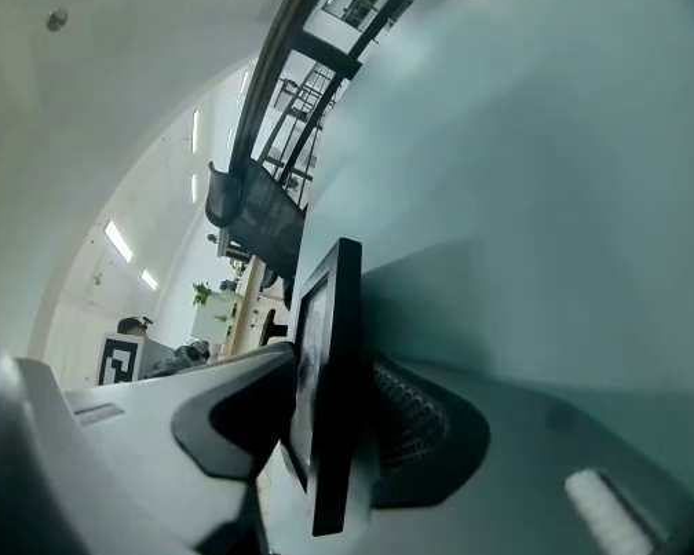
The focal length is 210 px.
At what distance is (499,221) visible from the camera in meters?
0.070

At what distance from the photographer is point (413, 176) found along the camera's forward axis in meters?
0.119

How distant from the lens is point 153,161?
2.477m

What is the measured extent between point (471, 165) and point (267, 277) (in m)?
2.117

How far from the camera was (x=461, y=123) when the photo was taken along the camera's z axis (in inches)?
3.55

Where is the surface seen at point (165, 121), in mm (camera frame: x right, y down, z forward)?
(-1885, -1568, 1330)

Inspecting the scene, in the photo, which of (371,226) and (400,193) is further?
(371,226)

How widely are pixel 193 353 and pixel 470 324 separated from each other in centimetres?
25.1

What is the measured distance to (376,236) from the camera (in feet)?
0.460

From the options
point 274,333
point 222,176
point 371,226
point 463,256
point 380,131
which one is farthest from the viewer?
point 274,333

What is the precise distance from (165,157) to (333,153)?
4716 mm

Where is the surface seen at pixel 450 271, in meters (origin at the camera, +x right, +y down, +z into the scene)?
(0.045, -0.002, 0.086)

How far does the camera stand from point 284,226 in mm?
758

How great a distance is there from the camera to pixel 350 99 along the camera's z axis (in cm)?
30.9

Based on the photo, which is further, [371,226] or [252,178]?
[252,178]

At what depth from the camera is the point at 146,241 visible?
3207 millimetres

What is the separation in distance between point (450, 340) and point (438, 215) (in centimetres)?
6.0

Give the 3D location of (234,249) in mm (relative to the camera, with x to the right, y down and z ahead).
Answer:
(-870, -200, 1466)

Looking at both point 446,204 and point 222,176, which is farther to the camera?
point 222,176

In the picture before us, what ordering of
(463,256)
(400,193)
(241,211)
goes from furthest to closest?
(241,211) → (400,193) → (463,256)

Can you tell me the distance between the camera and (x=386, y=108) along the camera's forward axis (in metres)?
0.175

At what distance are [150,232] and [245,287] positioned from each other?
4.275 metres

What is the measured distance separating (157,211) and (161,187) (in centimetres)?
51.7
